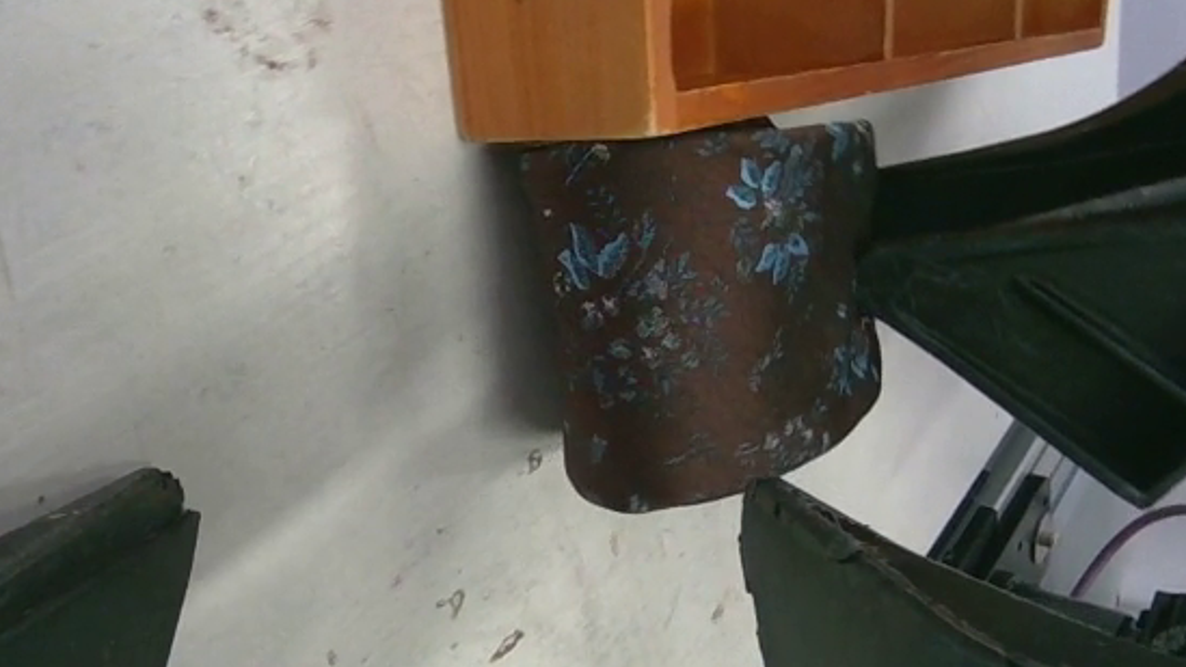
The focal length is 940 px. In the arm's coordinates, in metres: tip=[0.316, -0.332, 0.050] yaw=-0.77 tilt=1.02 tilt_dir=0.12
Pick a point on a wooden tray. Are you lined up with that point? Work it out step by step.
Wooden tray: pixel (774, 1)
Going straight down, the gripper lands at: (321, 450)
Error right in the image ≈ 0.115 m
Error up in the image ≈ 0.095 m
Image right, in the arm's axes = (cos(yaw), sin(yaw)) = (cos(-0.77), sin(-0.77)) = (0.718, -0.696)
Image up, in the arm's axes = (-sin(yaw), cos(yaw)) = (0.696, 0.718)
Move = error right * image right + error up * image up = 0.115 * (0.718, -0.696) + 0.095 * (0.696, 0.718) = (0.149, -0.012) m
Target = tip + move = (0.316, -0.332) + (0.149, -0.012) = (0.465, -0.344) m
Length of the move = sqrt(0.149^2 + (-0.012)^2) = 0.149 m
Lined up (within 0.02 m)? 0.149 >= 0.02, so no
